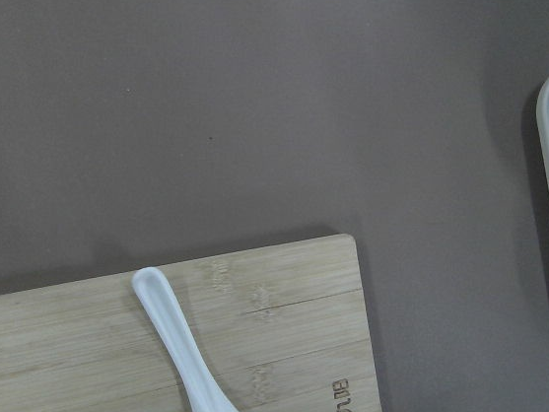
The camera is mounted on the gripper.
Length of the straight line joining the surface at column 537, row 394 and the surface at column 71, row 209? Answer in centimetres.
roughly 33.3 centimetres
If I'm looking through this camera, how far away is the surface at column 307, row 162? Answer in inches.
11.3 inches from the camera.
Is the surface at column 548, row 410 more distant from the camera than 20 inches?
No.
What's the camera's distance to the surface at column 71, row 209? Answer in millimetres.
About 251 millimetres.
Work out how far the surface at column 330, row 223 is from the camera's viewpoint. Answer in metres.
Depth: 0.289 metres.
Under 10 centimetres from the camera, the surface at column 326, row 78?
No.
